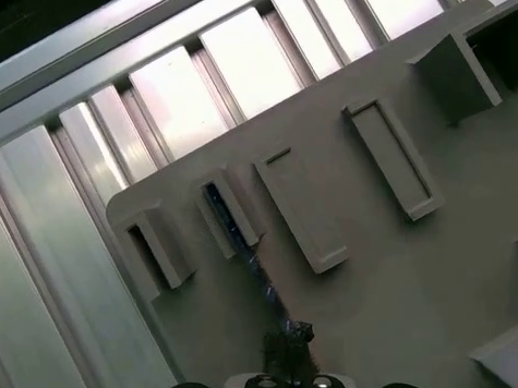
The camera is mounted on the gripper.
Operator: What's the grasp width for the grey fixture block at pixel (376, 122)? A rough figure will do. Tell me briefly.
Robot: Close to 2 centimetres.
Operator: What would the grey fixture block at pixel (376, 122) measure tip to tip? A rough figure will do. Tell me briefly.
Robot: Maybe 5 centimetres.
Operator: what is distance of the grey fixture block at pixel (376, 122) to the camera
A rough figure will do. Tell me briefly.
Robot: Roughly 19 centimetres from the viewpoint.
